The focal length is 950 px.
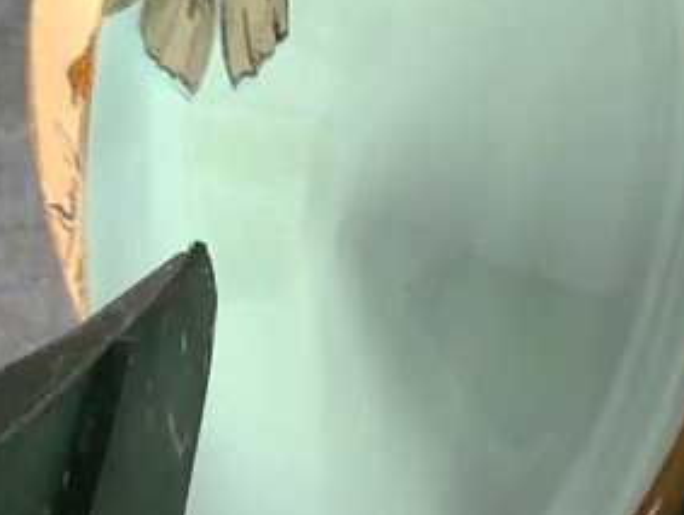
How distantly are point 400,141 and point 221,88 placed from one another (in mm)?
58

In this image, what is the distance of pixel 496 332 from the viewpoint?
0.13 meters

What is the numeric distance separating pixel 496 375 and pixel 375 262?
0.124 feet

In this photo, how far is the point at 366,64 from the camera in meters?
0.17

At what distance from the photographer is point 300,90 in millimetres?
181

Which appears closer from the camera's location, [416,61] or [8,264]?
[416,61]

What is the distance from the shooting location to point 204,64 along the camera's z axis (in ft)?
0.67

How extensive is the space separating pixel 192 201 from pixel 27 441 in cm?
13.1

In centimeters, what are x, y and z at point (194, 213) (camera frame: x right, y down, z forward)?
(-3.2, -1.0, 21.0)

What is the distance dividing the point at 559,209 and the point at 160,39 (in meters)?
0.12

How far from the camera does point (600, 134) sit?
115 millimetres

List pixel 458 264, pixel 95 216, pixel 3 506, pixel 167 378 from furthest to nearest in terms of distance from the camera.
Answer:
pixel 95 216, pixel 458 264, pixel 167 378, pixel 3 506

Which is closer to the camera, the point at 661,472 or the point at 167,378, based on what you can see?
the point at 661,472

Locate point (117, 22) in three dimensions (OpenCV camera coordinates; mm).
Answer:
(-54, -56, 225)

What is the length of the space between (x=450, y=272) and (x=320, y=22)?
5.8 cm

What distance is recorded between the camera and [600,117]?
0.12 meters

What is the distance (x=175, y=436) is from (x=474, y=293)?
4.6 centimetres

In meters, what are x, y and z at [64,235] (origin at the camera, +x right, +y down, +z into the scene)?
(-0.073, -0.006, 0.254)

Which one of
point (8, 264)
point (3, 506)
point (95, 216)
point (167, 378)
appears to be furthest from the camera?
point (8, 264)

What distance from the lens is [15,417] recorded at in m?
0.09

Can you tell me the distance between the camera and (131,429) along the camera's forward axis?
108 mm

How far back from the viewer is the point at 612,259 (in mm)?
113

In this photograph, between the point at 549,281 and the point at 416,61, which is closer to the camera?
the point at 549,281
